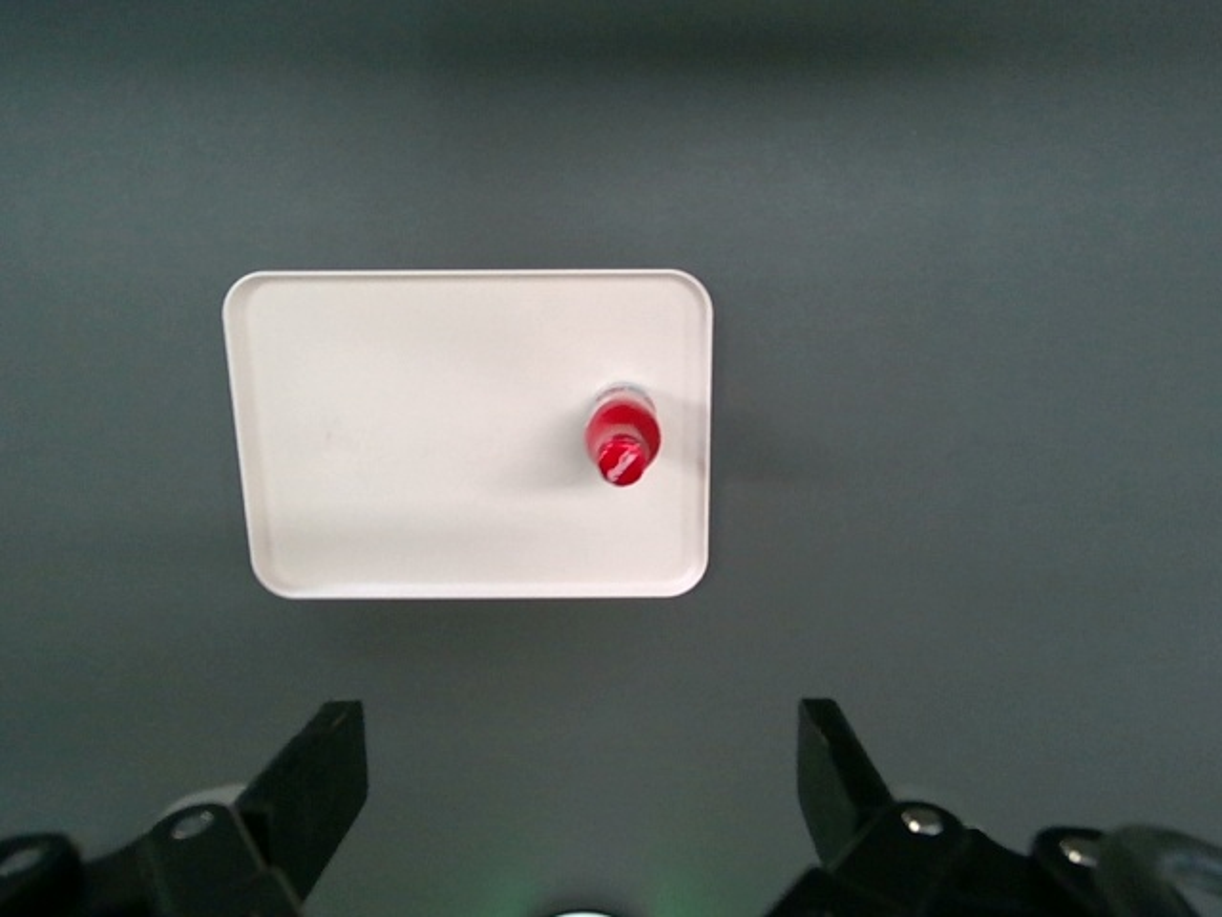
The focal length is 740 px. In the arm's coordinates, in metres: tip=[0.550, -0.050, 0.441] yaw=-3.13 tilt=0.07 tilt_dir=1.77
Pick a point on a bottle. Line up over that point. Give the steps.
Bottle: at (621, 438)
Spot straight below the gripper: (599, 455)
Error right in the image ≈ 0.013 m
Error up in the image ≈ 0.010 m
Image right, in the arm's axes = (cos(yaw), sin(yaw)) = (cos(-3.13), sin(-3.13)) = (-1.000, -0.012)
Image up, in the arm's axes = (-sin(yaw), cos(yaw)) = (0.012, -1.000)
Move = error right * image right + error up * image up = 0.013 * (-1.000, -0.012) + 0.010 * (0.012, -1.000) = (-0.013, -0.010) m
Goal = tip + move = (0.550, -0.050) + (-0.013, -0.010) = (0.537, -0.060) m
Distance to move = sqrt((-0.013)^2 + (-0.010)^2) = 0.016 m
Lined up before the move (within 0.02 m)? 0.016 < 0.02, so yes
